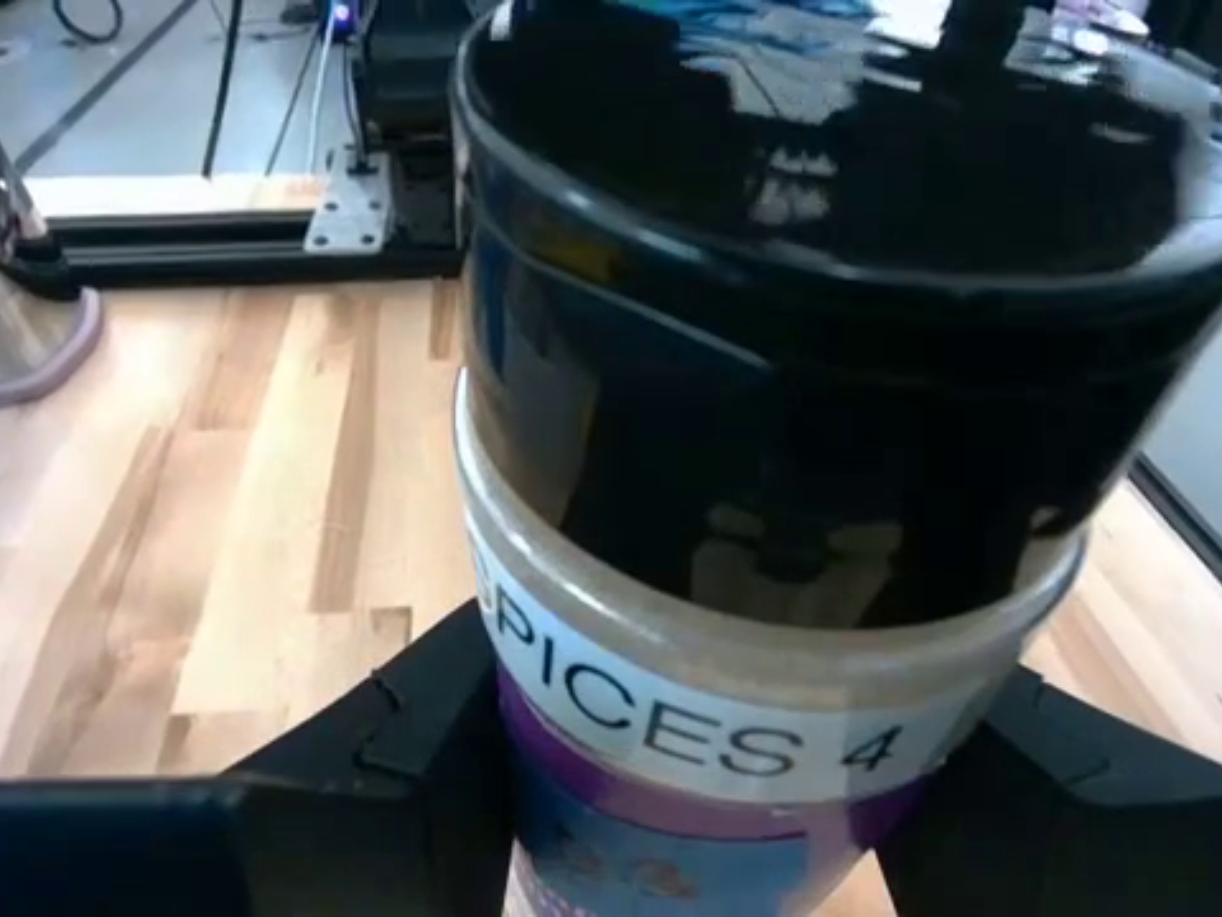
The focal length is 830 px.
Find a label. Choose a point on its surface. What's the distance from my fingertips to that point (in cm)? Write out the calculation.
Where the fingertips would meet: at (682, 611), depth ≈ 11.0 cm
Label: at (731, 750), depth ≈ 6.1 cm
Forward = object depth - fingertip depth = 6.1 - 11.0 = -4.9 cm
Right of the fingertips ≈ -0.1 cm
Down from the fingertips ≈ 0.2 cm
Straight-line distance = √(forward² + right² + down²) = √((-4.9)² + (-0.1)² + 0.2²) = 4.9 cm
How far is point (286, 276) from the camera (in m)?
0.539
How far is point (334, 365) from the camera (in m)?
0.477
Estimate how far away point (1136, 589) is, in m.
0.369
